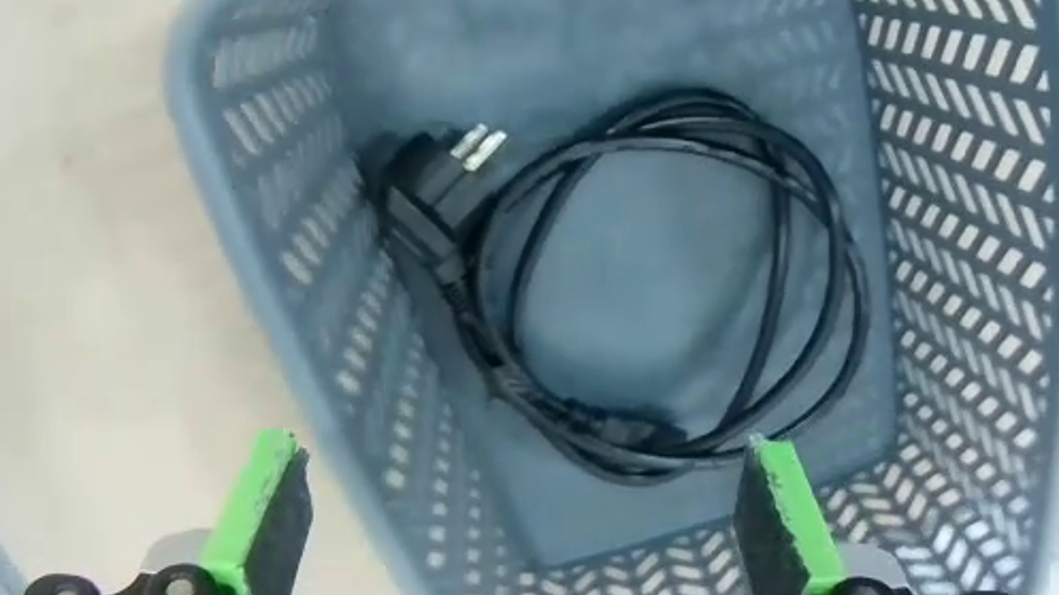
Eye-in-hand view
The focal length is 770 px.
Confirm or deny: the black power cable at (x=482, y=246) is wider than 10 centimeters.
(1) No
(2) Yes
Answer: (2)
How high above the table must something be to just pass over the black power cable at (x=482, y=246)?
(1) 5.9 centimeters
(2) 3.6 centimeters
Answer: (2)
